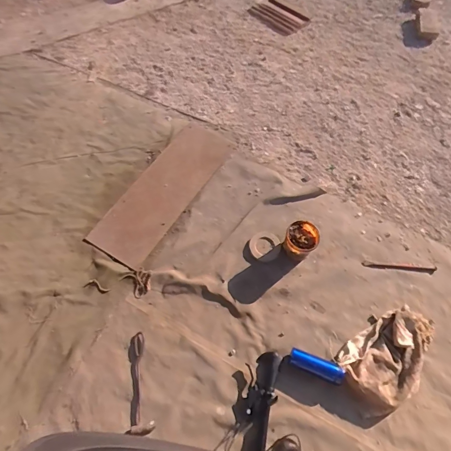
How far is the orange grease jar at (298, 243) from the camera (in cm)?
131.1
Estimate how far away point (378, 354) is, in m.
1.125
